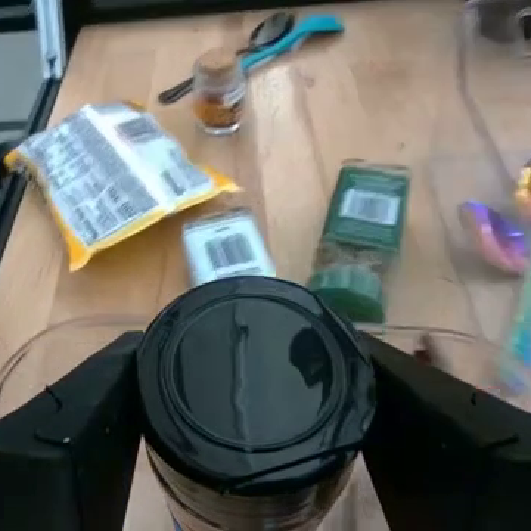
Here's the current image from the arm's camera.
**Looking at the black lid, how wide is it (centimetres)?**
4cm

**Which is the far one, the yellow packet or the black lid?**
the yellow packet

